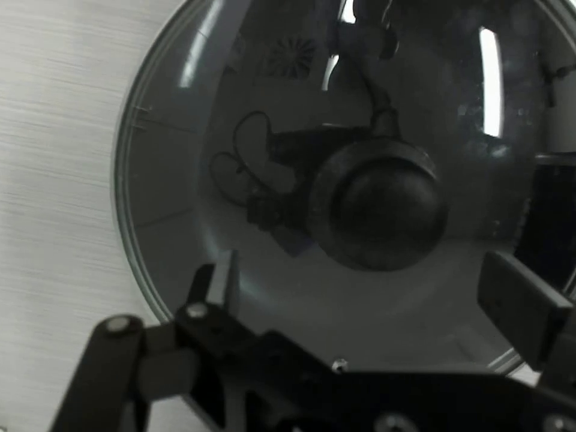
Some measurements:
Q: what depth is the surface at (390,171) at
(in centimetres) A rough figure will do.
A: 18
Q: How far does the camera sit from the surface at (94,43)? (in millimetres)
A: 310
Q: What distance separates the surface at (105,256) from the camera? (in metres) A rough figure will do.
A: 0.34
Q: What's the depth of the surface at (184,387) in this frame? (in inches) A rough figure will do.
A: 4
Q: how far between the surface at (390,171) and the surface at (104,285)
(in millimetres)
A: 255
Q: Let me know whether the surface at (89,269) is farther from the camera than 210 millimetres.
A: yes
